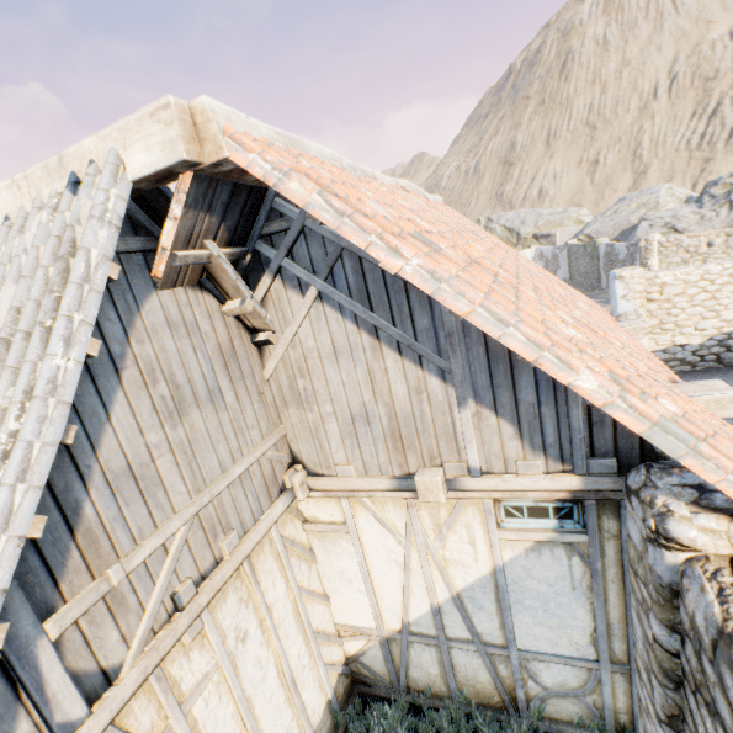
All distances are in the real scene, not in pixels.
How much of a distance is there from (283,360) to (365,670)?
401 cm

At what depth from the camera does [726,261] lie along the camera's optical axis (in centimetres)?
1050

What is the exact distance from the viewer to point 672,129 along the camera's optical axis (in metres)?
49.7

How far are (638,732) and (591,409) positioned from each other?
3.41 m

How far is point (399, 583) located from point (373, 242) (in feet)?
11.7

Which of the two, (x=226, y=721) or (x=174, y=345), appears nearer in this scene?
(x=174, y=345)

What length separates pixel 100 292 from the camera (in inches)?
82.8

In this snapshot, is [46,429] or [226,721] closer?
[46,429]

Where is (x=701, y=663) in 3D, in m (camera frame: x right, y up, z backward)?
(1.80, -1.59, -2.06)

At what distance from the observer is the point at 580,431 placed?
9.36ft

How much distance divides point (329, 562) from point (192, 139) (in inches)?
161

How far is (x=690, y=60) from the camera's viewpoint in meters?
53.7

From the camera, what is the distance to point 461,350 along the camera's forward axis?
2996 mm

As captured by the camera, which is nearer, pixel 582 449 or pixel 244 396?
pixel 582 449

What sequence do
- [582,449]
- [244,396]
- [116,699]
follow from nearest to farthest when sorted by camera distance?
1. [116,699]
2. [582,449]
3. [244,396]

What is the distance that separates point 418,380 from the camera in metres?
3.21

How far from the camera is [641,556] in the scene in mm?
2609

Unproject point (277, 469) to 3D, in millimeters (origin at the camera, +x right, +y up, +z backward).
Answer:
(-834, -981, -3722)

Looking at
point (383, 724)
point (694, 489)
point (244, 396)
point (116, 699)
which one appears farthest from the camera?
point (383, 724)

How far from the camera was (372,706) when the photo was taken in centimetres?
449

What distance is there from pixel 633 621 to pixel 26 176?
5.44 m

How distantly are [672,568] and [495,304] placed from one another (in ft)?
6.17

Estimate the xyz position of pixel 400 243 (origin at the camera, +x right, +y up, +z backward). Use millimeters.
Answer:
(190, 667, -2151)
